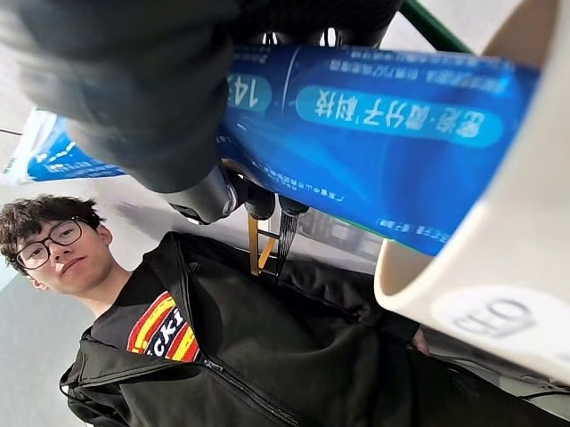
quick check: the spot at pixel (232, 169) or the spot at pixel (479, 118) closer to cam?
the spot at pixel (479, 118)
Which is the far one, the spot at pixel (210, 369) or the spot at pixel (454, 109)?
the spot at pixel (210, 369)
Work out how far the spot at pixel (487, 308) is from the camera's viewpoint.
roughly 7.3 cm
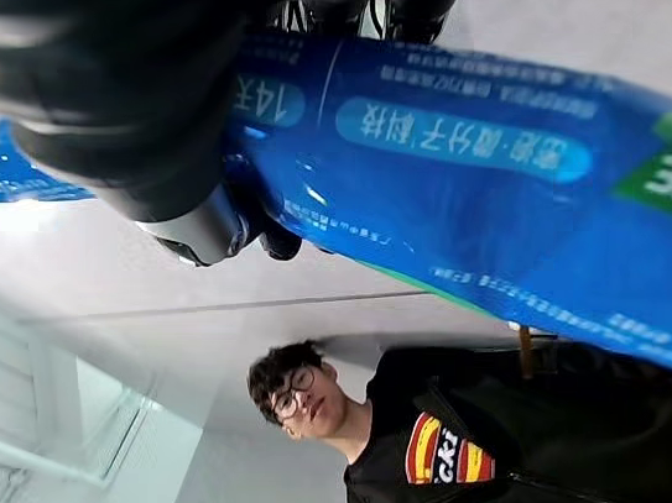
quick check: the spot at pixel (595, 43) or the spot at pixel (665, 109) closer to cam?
the spot at pixel (665, 109)
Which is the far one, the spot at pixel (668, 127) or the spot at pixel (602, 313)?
the spot at pixel (602, 313)
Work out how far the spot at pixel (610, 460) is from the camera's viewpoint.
roughly 48.4 cm
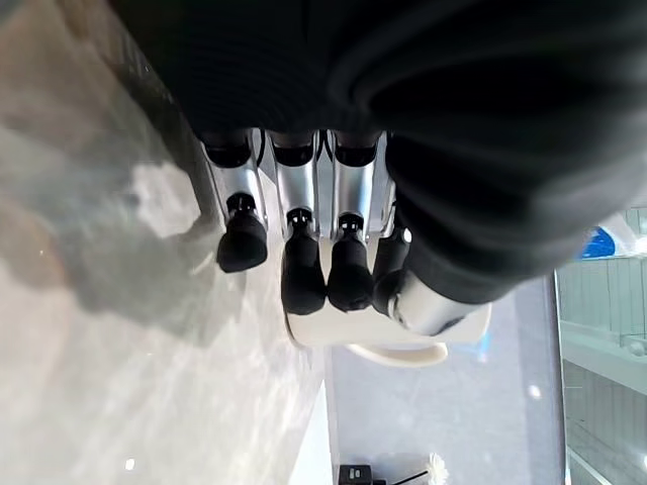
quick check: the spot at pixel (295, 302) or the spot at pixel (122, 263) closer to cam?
the spot at pixel (122, 263)
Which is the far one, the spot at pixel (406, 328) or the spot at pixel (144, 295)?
the spot at pixel (406, 328)
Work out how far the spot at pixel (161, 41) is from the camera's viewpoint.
roughly 5.8 cm
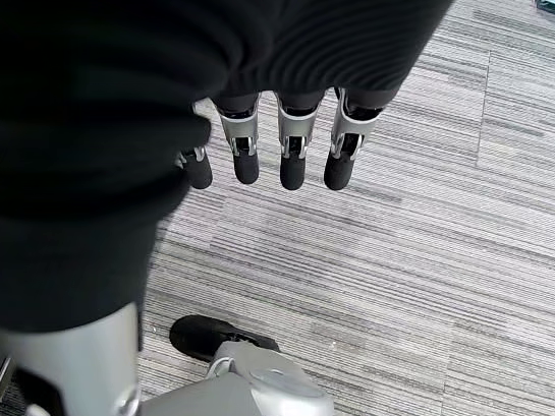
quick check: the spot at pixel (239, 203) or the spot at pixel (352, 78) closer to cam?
the spot at pixel (352, 78)
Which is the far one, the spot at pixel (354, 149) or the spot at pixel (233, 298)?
the spot at pixel (233, 298)
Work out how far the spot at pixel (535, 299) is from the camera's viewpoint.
roughly 56.8 cm
